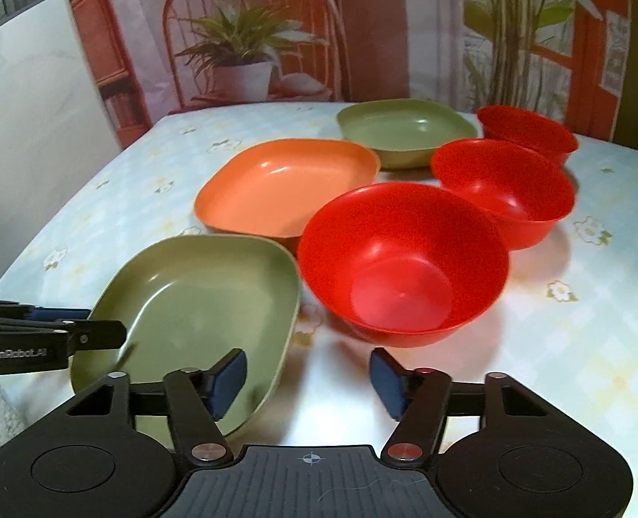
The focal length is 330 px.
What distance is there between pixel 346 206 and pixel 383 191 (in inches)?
1.11

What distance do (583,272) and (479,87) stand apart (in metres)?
0.406

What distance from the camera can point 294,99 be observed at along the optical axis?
61.0 centimetres

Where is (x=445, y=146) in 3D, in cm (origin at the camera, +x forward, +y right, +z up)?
(24.8, 10.4, 9.3)

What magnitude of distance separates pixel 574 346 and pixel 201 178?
1.282 ft

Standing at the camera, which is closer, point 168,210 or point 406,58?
point 168,210

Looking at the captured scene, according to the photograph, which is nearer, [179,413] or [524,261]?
[179,413]

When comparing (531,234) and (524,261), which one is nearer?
(531,234)

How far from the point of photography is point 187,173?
379 millimetres

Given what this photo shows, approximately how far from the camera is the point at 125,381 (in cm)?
7.6

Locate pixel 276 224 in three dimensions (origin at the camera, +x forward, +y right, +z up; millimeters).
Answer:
(277, -36, 29)

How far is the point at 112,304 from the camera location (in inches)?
8.03

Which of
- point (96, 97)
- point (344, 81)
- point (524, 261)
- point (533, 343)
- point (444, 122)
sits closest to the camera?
point (533, 343)

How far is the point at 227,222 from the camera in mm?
281

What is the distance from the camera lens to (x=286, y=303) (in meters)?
0.201

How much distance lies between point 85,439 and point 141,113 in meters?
0.931

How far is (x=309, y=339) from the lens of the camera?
19.8 centimetres

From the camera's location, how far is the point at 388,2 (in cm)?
41.4

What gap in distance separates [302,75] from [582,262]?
561 millimetres

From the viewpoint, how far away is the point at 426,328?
0.619ft

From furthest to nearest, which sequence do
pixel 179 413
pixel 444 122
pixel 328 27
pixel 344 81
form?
1. pixel 344 81
2. pixel 328 27
3. pixel 444 122
4. pixel 179 413

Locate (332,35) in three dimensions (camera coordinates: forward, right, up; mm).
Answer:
(492, 27, 395)

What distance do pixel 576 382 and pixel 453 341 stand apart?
0.088 meters
